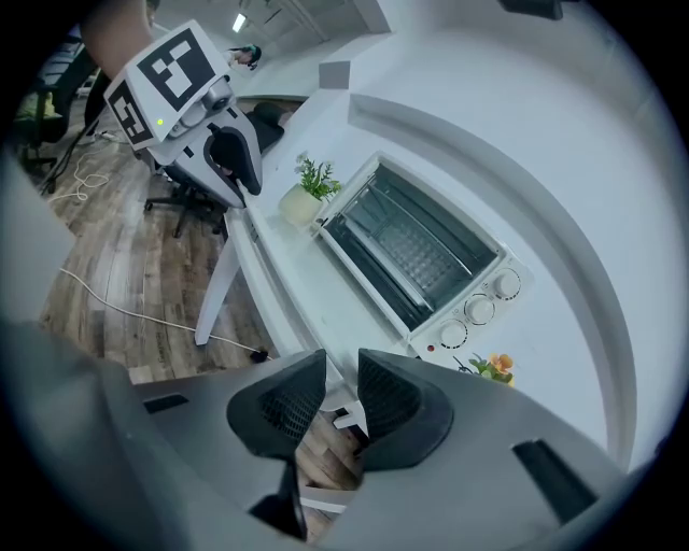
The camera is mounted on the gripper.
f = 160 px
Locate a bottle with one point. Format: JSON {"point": null}
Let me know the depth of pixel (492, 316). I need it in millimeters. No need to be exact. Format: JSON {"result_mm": 206}
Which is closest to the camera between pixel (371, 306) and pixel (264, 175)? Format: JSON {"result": "pixel (371, 306)"}
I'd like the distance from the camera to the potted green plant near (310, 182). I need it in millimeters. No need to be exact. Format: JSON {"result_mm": 364}
